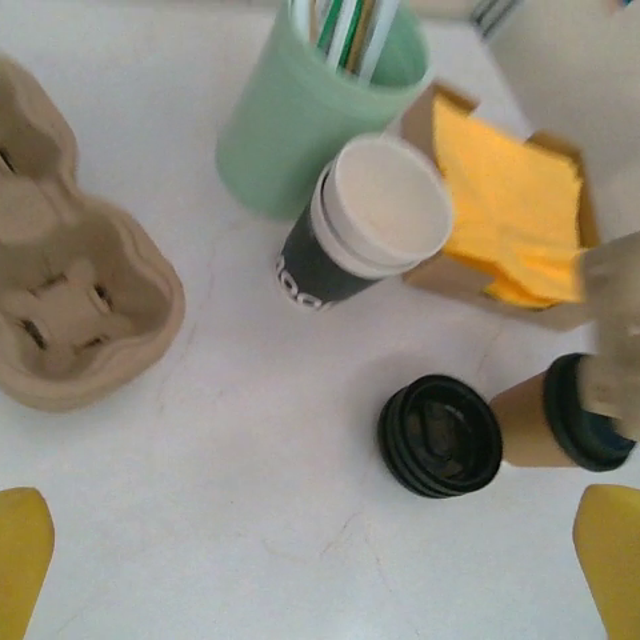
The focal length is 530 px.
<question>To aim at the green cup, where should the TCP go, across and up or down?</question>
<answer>left 6 millimeters / up 49 millimeters</answer>
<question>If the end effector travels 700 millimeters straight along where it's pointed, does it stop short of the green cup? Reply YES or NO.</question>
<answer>NO</answer>
